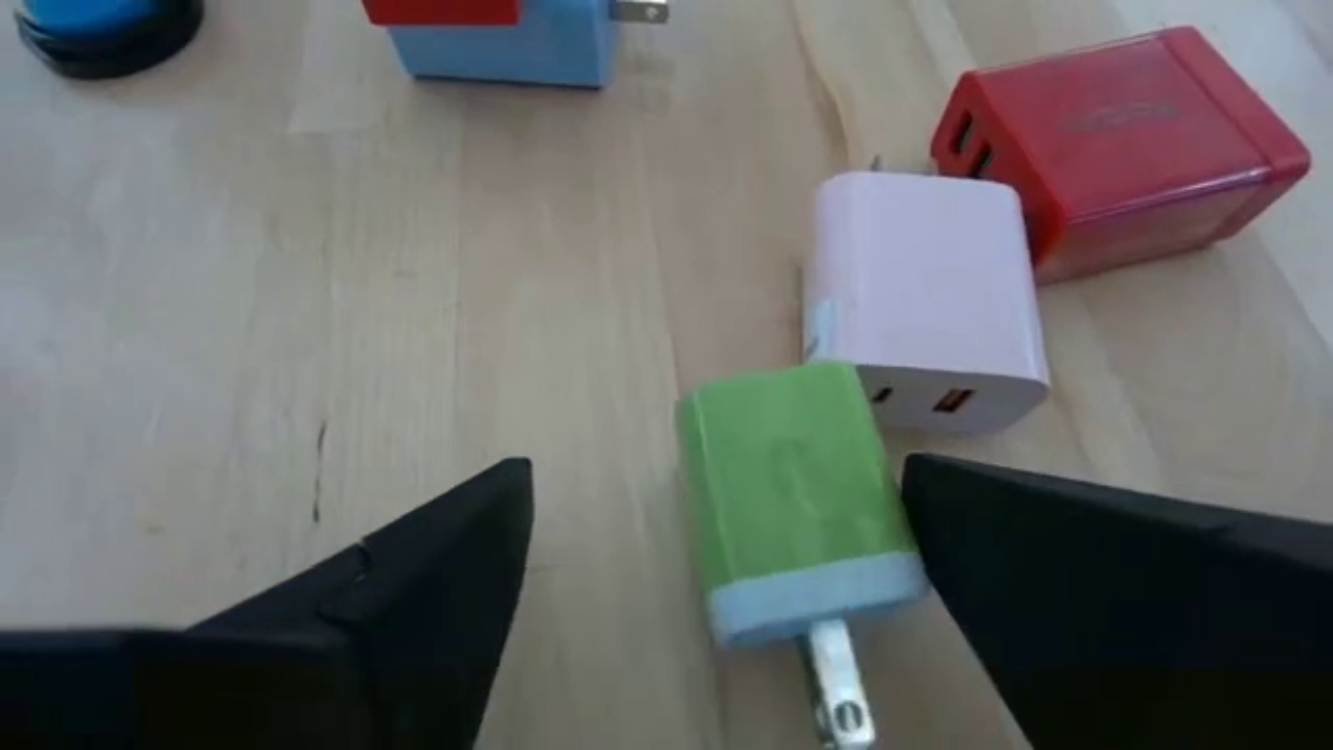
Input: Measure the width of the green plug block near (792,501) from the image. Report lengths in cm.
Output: I'd estimate 3.1cm.
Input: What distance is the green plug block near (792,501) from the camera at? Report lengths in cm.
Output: Estimated at 10.1cm.
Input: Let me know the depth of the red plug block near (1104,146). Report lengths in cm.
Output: 13.6cm from the camera.
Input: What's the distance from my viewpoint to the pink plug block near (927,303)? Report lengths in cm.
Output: Estimated at 12.1cm.
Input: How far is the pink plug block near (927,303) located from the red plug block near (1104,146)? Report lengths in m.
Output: Around 0.056m, point to point.
